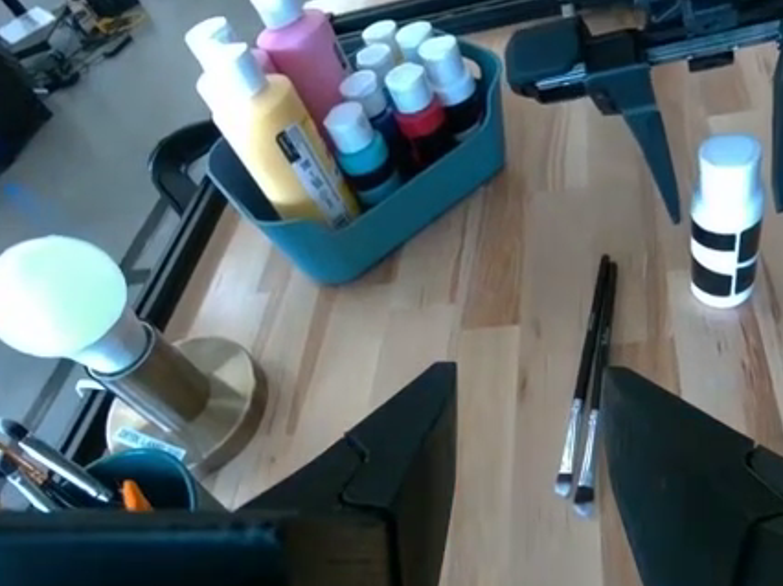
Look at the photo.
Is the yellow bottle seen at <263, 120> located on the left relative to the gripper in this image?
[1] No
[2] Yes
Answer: 2
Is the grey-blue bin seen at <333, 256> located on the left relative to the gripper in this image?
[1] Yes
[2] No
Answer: 1
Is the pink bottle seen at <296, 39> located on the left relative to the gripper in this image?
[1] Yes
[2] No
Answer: 1
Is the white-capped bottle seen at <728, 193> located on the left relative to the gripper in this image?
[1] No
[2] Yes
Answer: 1
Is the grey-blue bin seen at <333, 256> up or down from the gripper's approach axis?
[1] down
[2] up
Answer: 1
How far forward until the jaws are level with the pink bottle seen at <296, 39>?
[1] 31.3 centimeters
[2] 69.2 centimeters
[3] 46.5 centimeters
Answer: 1
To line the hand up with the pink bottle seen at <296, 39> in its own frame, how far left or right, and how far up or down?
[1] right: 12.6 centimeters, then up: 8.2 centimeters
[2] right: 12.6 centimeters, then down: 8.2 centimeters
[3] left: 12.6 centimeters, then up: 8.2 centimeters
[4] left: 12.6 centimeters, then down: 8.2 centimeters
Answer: 3
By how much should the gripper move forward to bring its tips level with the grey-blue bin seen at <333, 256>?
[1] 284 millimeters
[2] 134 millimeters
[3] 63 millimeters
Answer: 1
